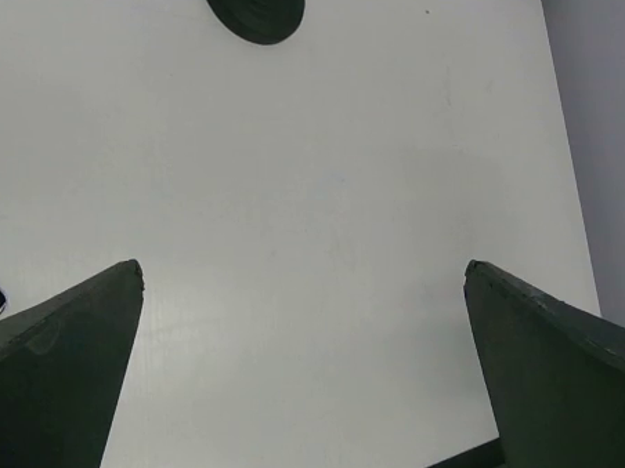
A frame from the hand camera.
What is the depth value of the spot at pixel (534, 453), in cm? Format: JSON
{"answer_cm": 10.7}
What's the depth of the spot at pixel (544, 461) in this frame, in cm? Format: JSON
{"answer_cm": 10.3}
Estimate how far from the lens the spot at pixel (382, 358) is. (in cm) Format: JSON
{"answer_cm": 55.4}
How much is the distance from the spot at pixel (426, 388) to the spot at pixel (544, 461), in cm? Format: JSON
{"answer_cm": 50.3}
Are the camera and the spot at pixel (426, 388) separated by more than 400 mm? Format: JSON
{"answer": true}
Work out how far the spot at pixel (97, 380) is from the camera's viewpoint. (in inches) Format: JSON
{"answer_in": 4.7}
